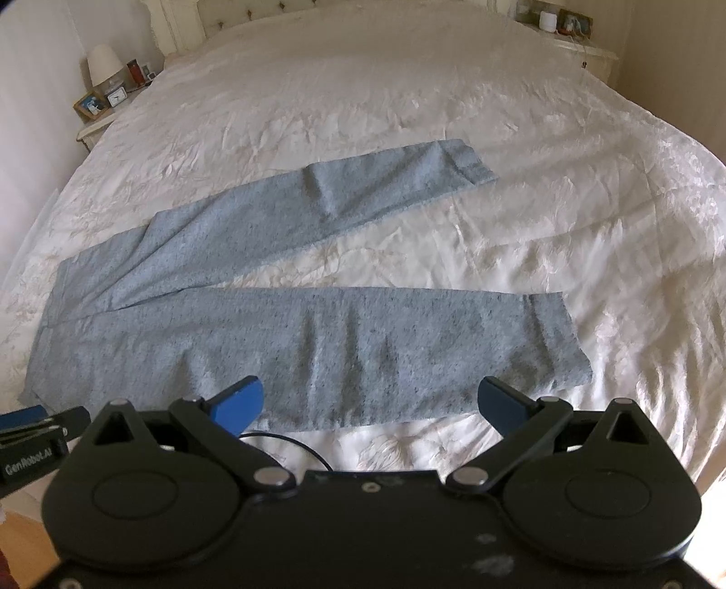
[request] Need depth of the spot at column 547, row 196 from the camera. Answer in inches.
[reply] 18.0 inches or so.
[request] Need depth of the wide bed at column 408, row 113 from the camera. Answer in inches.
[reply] 24.5 inches or so.
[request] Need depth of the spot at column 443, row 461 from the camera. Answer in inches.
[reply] 12.1 inches or so.
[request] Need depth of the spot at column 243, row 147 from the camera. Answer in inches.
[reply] 24.2 inches or so.
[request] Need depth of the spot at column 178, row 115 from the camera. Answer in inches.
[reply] 30.5 inches or so.
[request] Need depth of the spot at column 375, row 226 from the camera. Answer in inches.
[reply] 18.3 inches or so.
